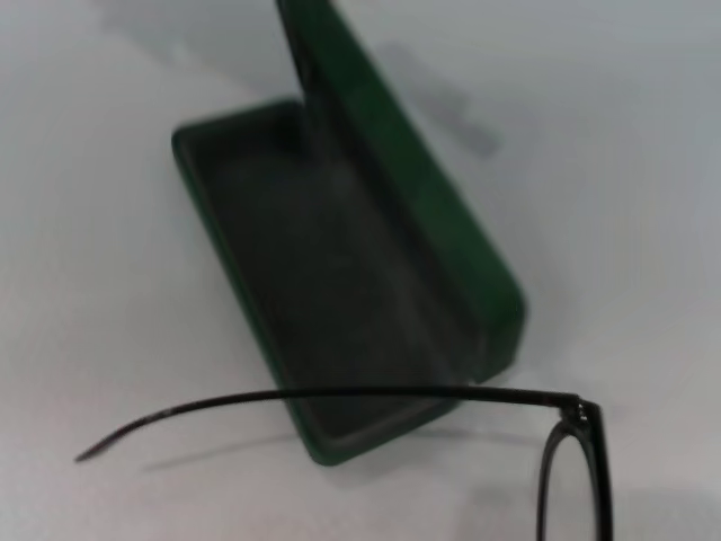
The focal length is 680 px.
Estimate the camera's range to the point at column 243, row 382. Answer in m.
around 0.255 metres

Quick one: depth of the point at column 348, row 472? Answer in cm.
around 25.1 centimetres

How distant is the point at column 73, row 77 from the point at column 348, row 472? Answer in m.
around 0.207 metres

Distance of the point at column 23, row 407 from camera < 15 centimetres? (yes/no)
no

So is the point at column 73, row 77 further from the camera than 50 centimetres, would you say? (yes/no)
no

